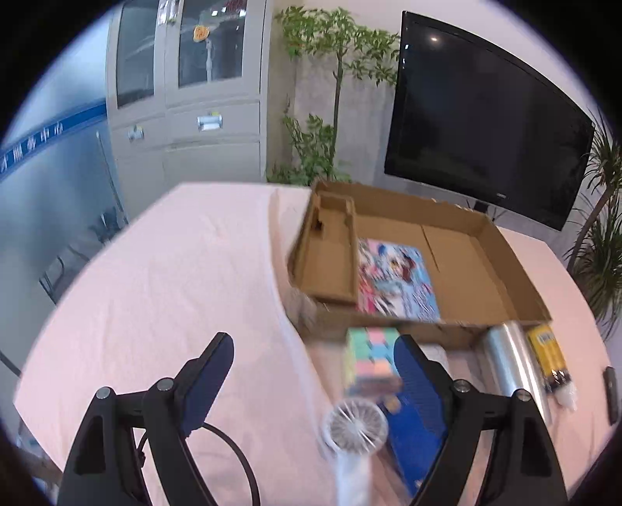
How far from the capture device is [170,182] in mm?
836

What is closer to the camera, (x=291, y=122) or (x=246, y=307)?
(x=246, y=307)

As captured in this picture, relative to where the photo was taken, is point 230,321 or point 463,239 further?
point 463,239

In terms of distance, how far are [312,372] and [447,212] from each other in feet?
1.594

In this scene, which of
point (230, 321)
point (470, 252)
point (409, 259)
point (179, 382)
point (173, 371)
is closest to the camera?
point (179, 382)

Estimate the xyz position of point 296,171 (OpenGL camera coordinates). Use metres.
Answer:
(-0.073, 0.418, -0.979)

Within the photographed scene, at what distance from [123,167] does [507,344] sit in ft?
4.616

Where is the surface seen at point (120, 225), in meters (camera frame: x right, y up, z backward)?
(-1.103, 0.245, -1.031)

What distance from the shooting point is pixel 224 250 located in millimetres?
428

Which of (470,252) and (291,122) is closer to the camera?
(470,252)

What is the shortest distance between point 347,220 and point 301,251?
14.7 centimetres

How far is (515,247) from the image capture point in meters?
0.547

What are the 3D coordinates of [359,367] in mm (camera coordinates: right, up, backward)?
(46, -97, -220)

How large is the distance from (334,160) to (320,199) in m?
0.768

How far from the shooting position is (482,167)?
739 millimetres

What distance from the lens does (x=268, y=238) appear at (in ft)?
1.515

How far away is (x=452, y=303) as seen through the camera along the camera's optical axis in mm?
363

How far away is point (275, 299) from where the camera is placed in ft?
1.134

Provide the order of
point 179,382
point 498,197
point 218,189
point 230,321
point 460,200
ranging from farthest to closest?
point 460,200 → point 498,197 → point 218,189 → point 230,321 → point 179,382

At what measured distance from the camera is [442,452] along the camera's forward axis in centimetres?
4.0

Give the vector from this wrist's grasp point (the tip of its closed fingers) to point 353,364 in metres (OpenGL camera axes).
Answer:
(0.041, -0.062, -0.096)

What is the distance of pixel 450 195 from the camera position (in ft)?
3.582

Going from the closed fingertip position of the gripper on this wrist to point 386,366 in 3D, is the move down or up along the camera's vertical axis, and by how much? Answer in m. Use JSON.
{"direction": "down", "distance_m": 0.063}

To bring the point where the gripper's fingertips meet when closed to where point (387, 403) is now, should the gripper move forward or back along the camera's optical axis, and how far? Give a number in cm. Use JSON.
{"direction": "forward", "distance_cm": 6.8}

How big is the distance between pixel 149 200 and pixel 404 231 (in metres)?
1.071

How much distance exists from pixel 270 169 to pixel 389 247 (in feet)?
2.035

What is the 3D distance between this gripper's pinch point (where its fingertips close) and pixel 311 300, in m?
0.133
